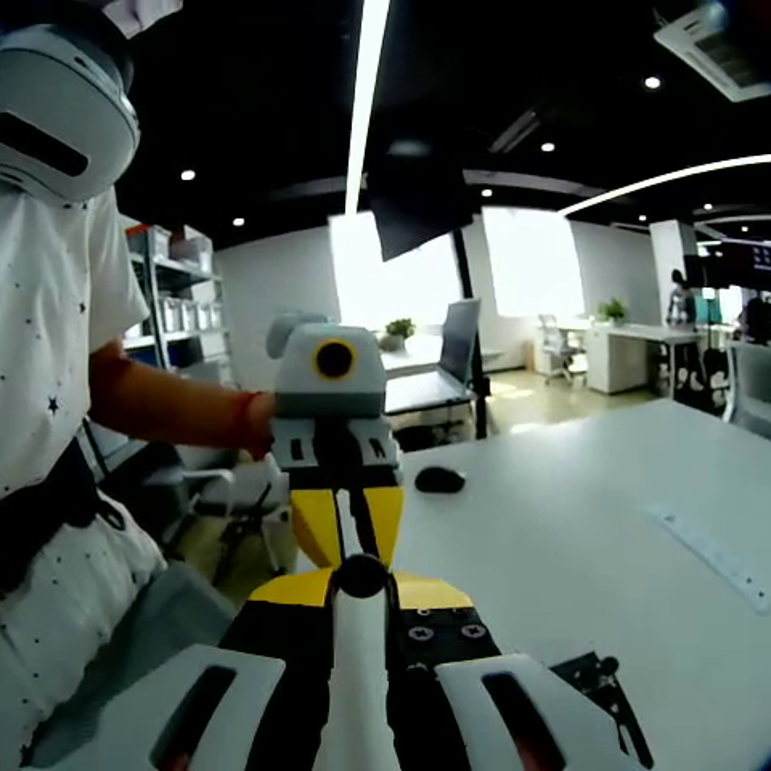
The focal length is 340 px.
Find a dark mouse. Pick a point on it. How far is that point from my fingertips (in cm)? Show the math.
Where the fingertips would meet: pixel (363, 564), depth ≈ 12.5 cm
Dark mouse: pixel (436, 477), depth ≈ 62.2 cm
Ahead = object depth - fingertip depth = 62.2 - 12.5 = 49.7 cm
Right of the fingertips ≈ 15.2 cm
Down from the fingertips ≈ 6.8 cm
Straight-line distance = √(ahead² + right² + down²) = √(49.7² + 15.2² + 6.8²) = 52.4 cm
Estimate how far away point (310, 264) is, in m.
3.943
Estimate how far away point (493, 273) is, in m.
4.095
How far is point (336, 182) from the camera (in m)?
3.077
